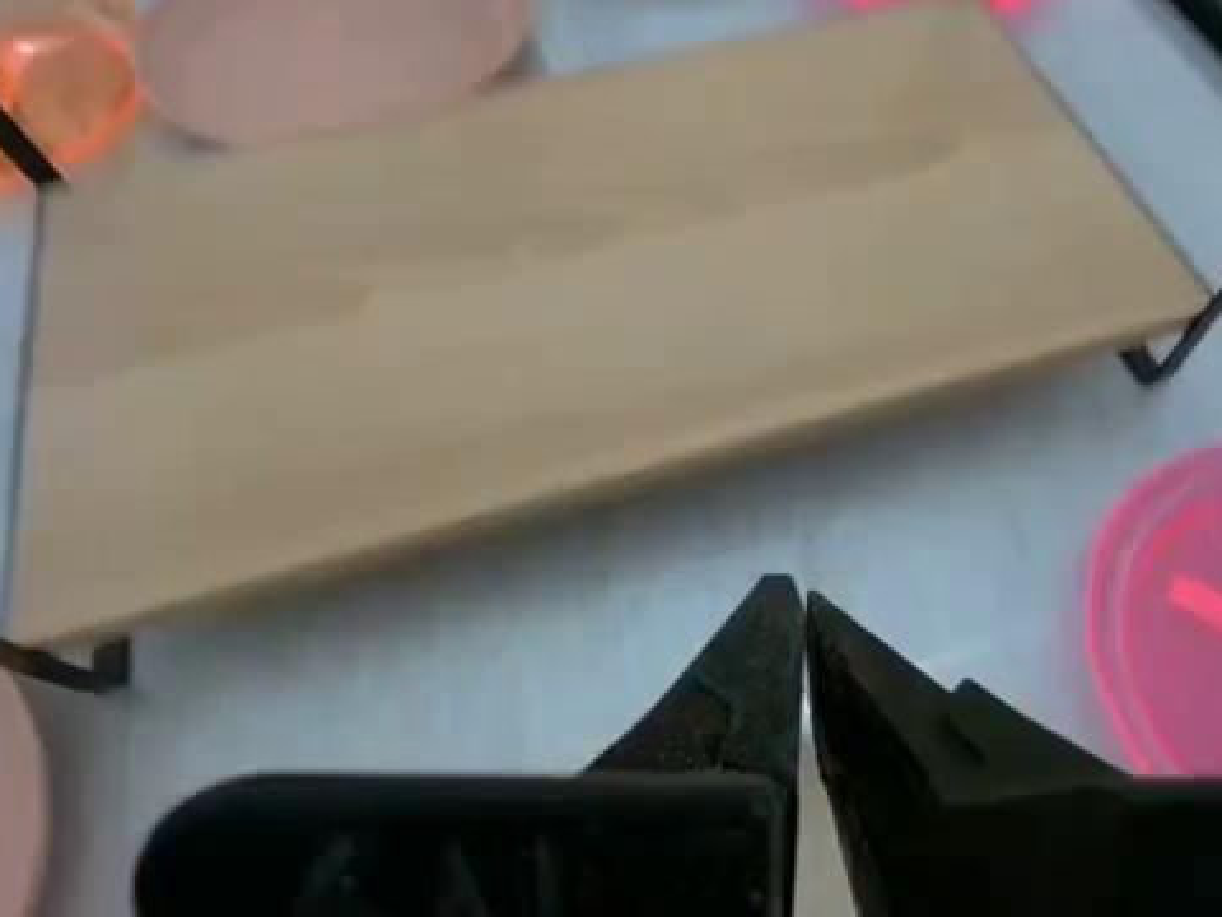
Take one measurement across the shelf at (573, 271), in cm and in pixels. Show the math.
Real size ≈ 38.7 cm
Edge pixels: (28, 419), (1080, 134)
Size in pixels = √((1080 − 28)² + (419 − 134)²) = 1090 px
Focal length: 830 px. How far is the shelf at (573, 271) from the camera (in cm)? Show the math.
Distance = focal length × real size / size in pixels = 830 × 38.7 / 1090 = 29.5 cm
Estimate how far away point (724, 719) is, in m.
0.07
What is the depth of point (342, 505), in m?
0.25
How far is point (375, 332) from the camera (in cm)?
28.2
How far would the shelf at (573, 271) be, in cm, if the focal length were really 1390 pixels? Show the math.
Distance = focal length × real size / size in pixels = 1390 × 38.7 / 1090 = 49.4 cm
